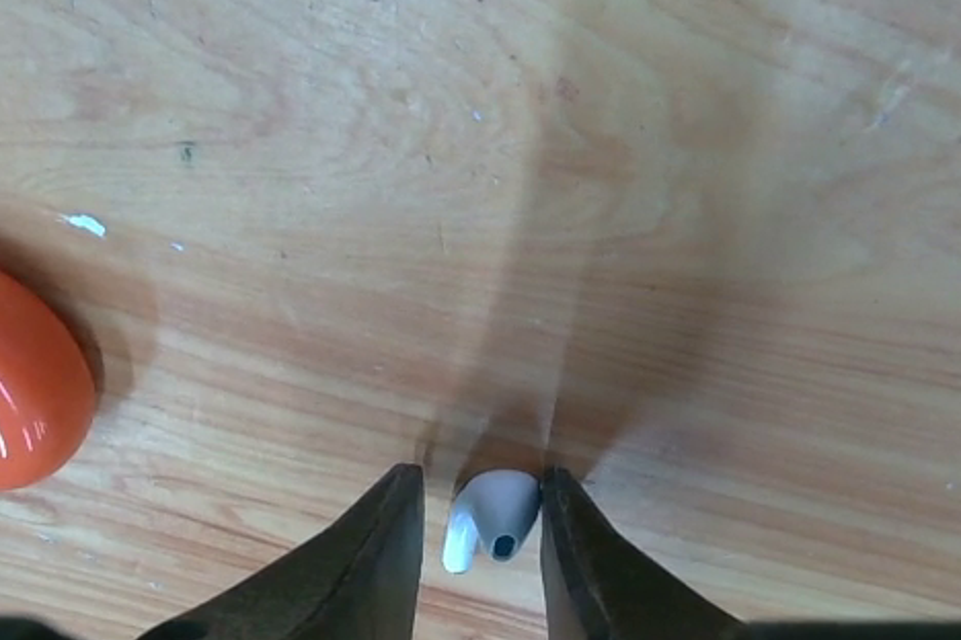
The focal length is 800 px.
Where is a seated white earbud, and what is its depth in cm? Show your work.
Position in the image: (495, 507)
Edge pixels: (491, 470), (491, 556)
Span in the image = 556 - 470 = 86 px
True span ~ 1.6 cm
Depth = focal length * true span / span in the image = 800 * 1.6 / 86 = 14.9 cm
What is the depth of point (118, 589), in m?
0.196
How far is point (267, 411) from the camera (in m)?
0.152
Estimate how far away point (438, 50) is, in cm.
10.7
